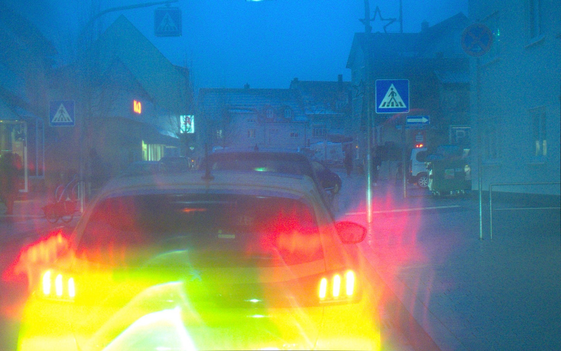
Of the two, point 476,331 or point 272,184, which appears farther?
point 476,331

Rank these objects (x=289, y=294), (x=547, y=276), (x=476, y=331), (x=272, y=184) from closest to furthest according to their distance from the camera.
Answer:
1. (x=289, y=294)
2. (x=272, y=184)
3. (x=476, y=331)
4. (x=547, y=276)

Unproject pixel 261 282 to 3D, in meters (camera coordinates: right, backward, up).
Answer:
(-0.07, -4.32, -0.48)

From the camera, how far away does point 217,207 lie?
15.4ft

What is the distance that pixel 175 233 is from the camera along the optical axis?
4.66 metres

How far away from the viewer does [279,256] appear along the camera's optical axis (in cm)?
438

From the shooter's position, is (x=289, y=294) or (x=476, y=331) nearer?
(x=289, y=294)

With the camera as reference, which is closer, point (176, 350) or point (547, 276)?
point (176, 350)

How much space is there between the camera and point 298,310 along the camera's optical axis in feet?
14.0

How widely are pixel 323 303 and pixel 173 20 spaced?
24749mm

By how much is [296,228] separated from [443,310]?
18.0 ft

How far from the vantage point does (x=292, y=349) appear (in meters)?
4.28

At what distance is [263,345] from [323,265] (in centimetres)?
44

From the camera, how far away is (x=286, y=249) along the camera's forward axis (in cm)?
443

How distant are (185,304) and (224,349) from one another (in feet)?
0.83

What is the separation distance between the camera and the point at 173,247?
14.7 ft

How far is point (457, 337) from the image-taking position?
830 cm

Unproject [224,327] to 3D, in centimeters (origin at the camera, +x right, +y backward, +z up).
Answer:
(-23, -422, -65)

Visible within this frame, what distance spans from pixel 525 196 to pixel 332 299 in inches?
833

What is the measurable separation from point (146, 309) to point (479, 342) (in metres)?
4.53

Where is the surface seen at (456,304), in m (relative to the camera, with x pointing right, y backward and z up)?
(1.80, -10.15, -1.33)

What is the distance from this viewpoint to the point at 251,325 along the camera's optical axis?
4261 mm

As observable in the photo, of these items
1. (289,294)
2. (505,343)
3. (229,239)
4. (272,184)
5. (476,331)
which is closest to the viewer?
(289,294)
